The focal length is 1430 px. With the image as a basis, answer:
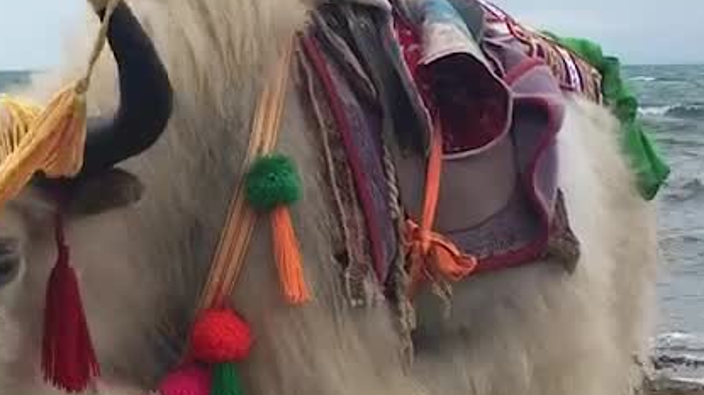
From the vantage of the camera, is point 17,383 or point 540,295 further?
point 540,295

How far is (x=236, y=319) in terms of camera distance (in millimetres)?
2052

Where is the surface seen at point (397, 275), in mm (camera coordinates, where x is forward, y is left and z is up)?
(2191, -70, -120)

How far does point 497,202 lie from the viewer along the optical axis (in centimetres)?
236

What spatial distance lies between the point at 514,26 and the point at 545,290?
0.66m

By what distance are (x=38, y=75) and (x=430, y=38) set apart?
2.12 ft

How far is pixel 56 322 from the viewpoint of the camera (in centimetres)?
191

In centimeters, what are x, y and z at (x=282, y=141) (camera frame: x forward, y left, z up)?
(212, 10, 8)

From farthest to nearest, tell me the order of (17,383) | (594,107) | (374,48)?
(594,107) → (374,48) → (17,383)

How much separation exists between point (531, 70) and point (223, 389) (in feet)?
3.01

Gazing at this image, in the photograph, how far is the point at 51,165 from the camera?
183cm

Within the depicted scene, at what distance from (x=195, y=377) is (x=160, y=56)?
1.50ft

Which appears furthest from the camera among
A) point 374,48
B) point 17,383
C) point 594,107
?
point 594,107

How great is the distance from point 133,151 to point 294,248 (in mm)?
284

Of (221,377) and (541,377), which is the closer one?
(221,377)

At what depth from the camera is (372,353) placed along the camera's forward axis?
2189 mm

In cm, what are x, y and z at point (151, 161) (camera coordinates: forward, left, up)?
(205, 28, 5)

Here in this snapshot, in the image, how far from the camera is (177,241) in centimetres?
210

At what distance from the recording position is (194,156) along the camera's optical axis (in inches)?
82.3

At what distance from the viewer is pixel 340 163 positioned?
7.03 feet

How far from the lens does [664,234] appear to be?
13.5ft

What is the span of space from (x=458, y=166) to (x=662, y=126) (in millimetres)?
17664

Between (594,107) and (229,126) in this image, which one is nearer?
(229,126)
